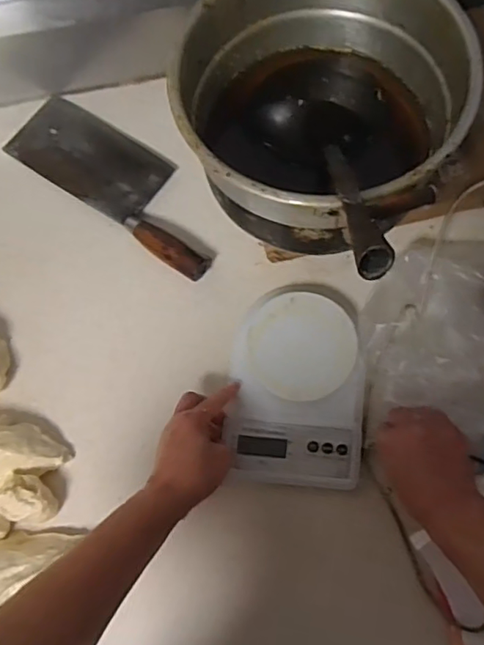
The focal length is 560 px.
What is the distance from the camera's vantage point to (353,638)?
0.540 m

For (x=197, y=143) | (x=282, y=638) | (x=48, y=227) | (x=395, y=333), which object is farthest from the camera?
(x=48, y=227)

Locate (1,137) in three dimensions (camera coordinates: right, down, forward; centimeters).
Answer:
(-29.3, -22.5, 69.9)

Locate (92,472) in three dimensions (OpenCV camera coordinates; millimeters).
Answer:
(-159, 160, 601)

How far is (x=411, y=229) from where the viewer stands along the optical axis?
25.47 inches

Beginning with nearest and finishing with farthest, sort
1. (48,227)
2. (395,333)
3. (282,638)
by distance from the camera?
1. (282,638)
2. (395,333)
3. (48,227)

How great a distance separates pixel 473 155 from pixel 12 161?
1.795 ft

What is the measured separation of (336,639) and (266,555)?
0.103m

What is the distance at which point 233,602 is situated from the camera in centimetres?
55.7

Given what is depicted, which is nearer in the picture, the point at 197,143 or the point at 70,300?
the point at 197,143

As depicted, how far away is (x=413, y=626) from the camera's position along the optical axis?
0.538 metres

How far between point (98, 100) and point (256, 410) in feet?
1.423

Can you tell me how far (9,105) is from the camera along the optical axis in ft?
2.343

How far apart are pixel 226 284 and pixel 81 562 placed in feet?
1.121

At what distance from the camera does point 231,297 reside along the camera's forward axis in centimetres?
63.6

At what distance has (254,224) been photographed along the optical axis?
56.0 cm

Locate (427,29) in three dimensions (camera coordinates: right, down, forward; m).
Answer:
(0.185, -0.292, 0.560)

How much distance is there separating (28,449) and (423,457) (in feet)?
1.262

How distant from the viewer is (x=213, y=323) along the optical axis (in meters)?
0.633

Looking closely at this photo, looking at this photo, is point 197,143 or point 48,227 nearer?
point 197,143

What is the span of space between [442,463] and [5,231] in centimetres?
54.3

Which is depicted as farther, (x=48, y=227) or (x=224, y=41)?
(x=48, y=227)

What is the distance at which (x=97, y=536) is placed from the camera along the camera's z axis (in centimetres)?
40.7
